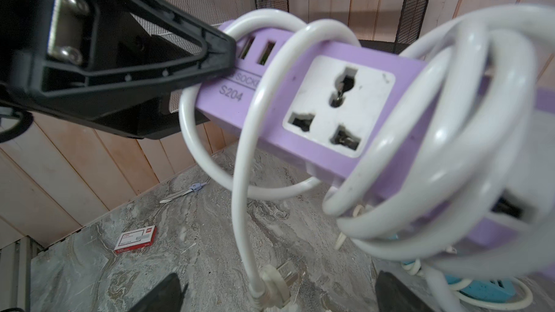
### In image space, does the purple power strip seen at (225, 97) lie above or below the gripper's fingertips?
Above.

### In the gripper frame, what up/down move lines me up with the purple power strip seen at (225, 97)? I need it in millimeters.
Up by 72 mm.

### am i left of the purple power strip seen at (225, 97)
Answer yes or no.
no

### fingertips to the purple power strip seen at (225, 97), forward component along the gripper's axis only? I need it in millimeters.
39 mm.

